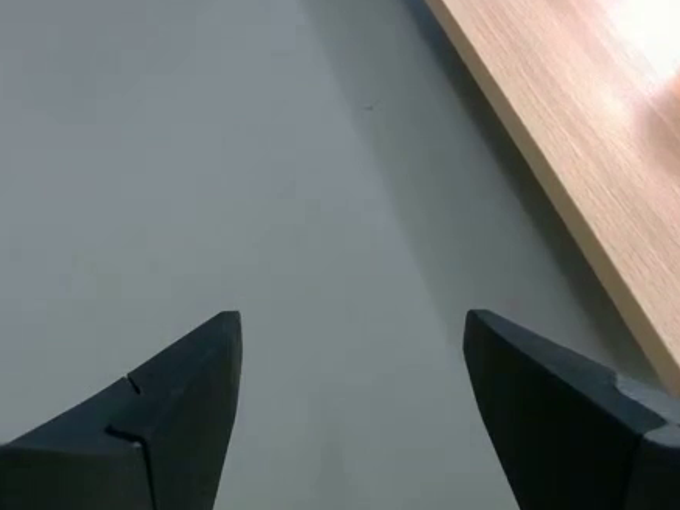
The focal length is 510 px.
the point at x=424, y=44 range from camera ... 322 millimeters.
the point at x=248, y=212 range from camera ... 256 millimeters.
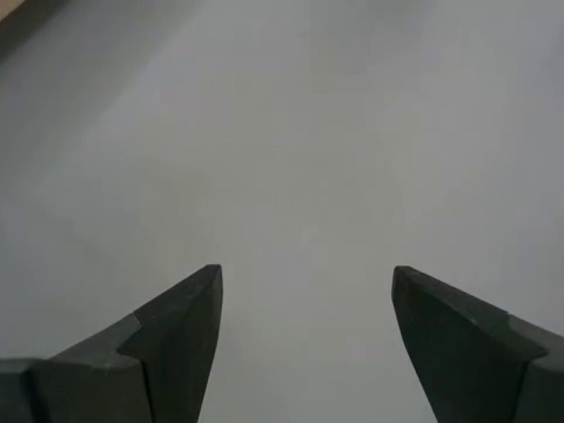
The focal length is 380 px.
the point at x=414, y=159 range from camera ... 284 millimeters.
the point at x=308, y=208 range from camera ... 247 millimeters.
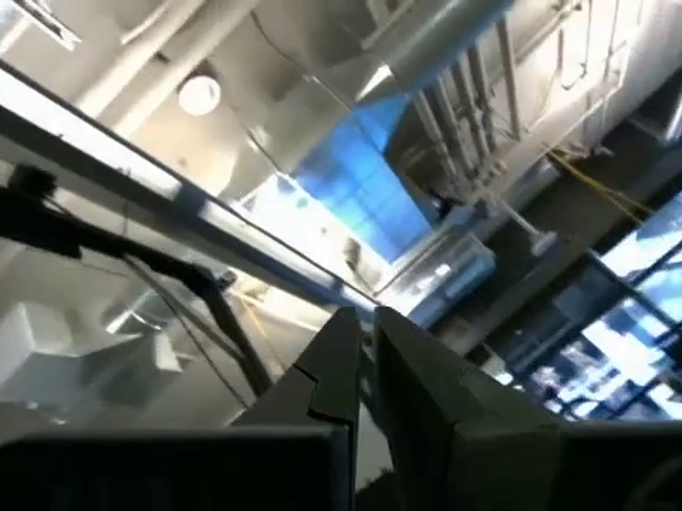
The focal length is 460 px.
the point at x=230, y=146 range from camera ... 2205 millimeters.
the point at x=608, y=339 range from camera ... 3466 millimeters.
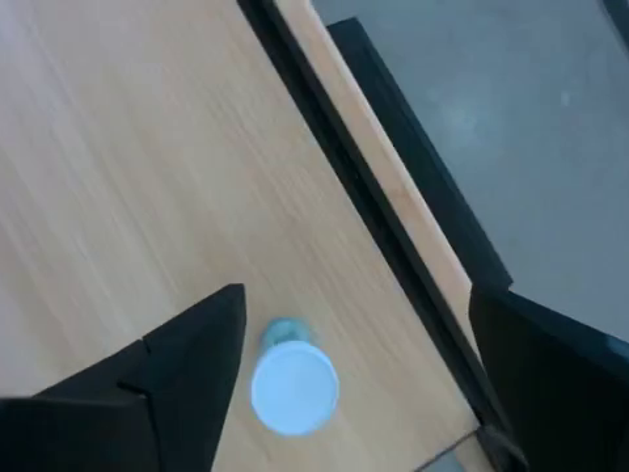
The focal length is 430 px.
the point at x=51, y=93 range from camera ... 179 millimeters.
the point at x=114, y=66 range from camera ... 182 millimeters.
